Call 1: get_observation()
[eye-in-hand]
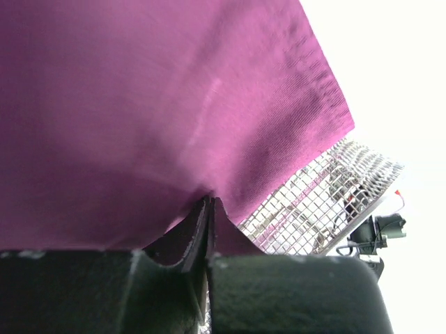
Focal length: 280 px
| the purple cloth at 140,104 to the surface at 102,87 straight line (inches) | 0.5 |
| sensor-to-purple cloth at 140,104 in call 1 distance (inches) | 3.7 |
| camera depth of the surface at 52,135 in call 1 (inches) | 3.4 |
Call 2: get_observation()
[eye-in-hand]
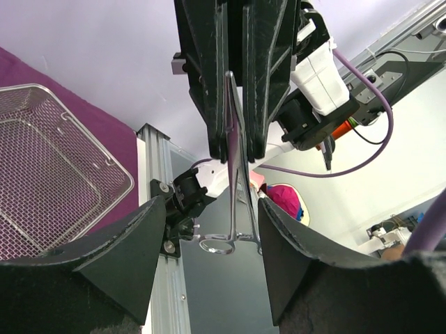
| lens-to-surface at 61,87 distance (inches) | 25.1 |
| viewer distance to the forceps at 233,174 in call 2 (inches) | 4.9 |
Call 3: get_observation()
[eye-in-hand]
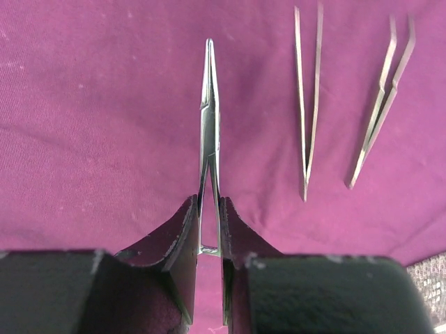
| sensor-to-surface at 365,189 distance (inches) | 8.9 |
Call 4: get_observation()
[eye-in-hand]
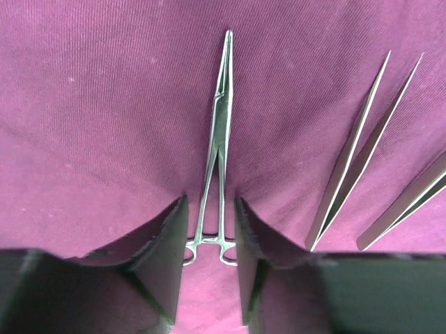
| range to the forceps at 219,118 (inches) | 4.6 |
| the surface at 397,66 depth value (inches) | 4.1 |
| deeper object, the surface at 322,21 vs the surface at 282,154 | surface at 282,154 |
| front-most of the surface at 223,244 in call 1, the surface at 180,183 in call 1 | surface at 223,244 in call 1 |
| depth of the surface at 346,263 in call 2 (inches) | 2.4 |
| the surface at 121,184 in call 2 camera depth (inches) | 20.8 |
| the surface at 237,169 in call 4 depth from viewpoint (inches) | 5.5 |
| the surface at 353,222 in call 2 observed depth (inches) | 86.2 |
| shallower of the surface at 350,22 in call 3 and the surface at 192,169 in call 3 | surface at 350,22 in call 3 |
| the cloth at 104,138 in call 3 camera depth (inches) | 6.4 |
